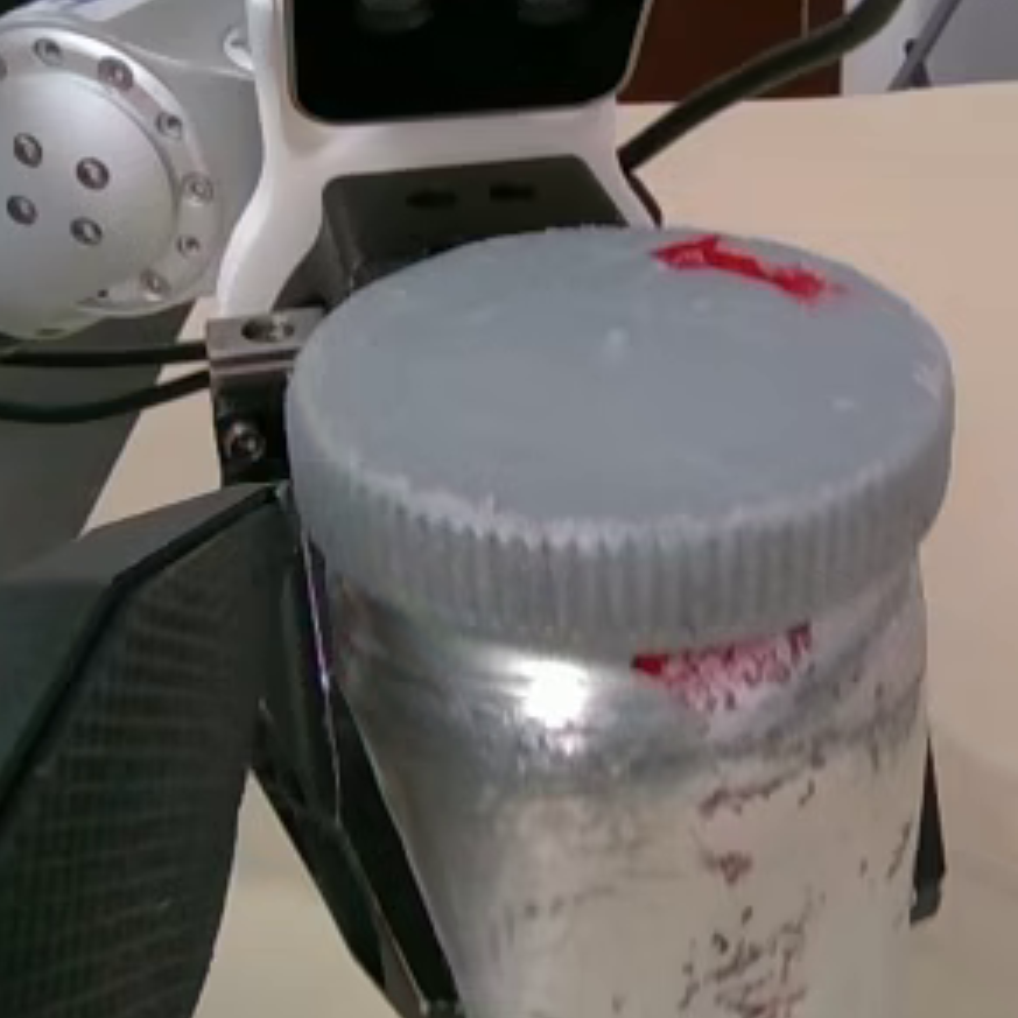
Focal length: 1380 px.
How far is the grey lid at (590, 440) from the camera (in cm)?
9.5
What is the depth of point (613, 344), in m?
0.102
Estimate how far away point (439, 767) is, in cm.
9.4
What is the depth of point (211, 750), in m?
0.082
